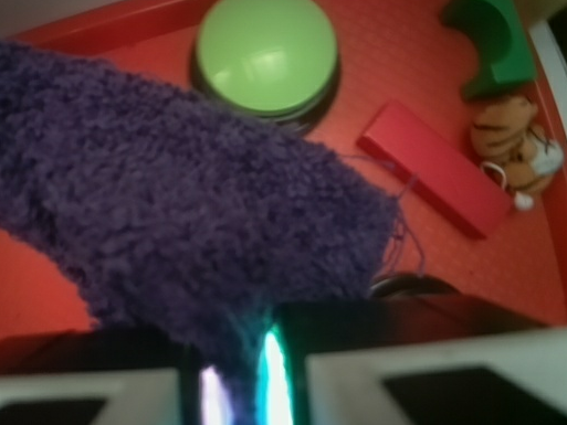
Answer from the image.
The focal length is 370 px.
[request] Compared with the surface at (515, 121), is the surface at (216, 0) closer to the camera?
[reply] nope
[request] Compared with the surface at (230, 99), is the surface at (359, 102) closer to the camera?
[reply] nope
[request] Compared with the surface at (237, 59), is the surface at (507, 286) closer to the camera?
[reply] nope
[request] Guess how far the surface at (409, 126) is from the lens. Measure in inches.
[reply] around 8.4 in
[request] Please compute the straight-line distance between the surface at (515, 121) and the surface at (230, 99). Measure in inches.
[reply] around 5.7 in
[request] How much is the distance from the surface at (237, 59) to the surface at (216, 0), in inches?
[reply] around 2.4 in
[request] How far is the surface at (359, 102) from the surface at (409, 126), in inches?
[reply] around 1.3 in
